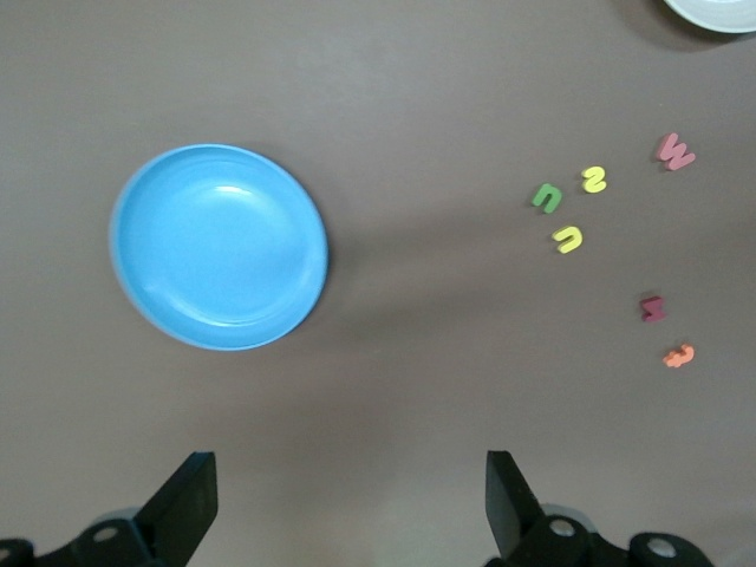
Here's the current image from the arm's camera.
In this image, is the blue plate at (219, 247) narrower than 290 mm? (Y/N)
Y.
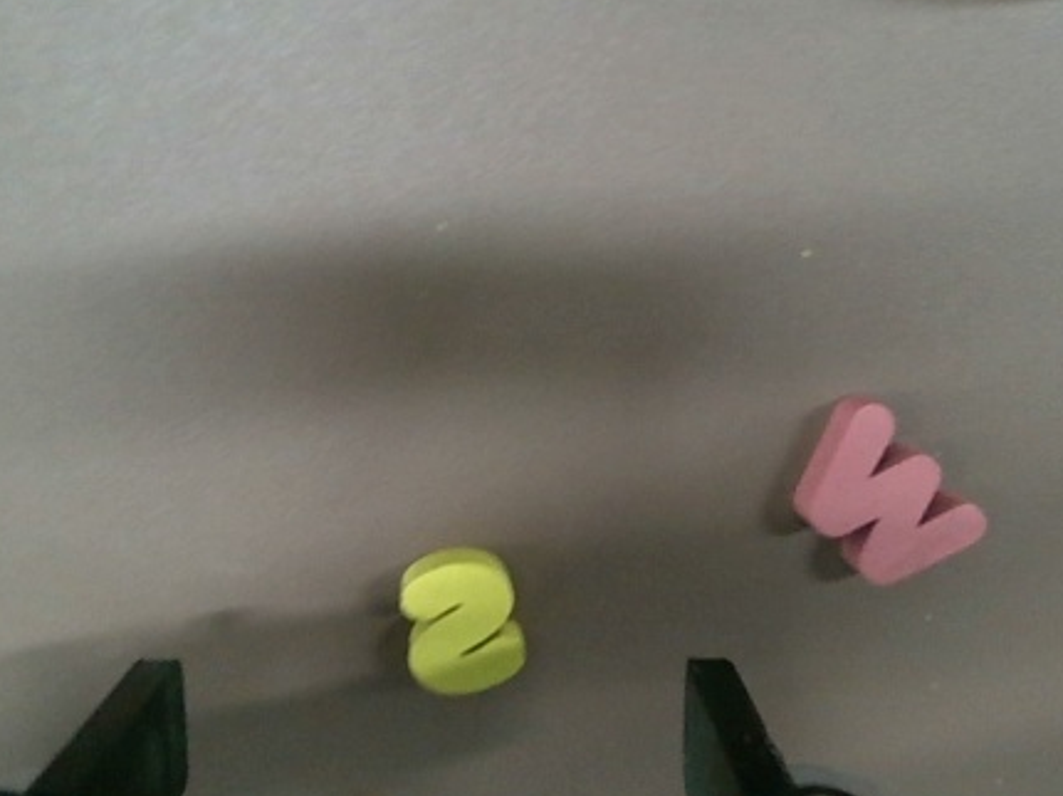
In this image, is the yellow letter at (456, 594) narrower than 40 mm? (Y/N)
Y.
